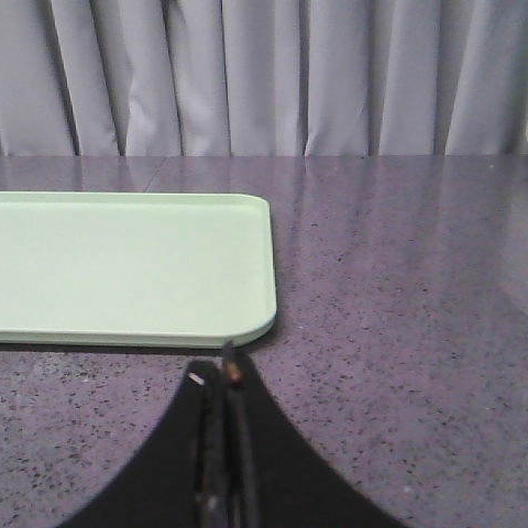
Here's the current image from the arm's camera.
<question>How far forward must the end effector still travel before its fingertips draw even with the light-green tray at pixel 72,265? Report lengths in cm. Digits only.</question>
<answer>27.8</answer>
<question>Lateral shift needed to align the end effector with the light-green tray at pixel 72,265? Report lengths in cm.</question>
<answer>left 10.8</answer>
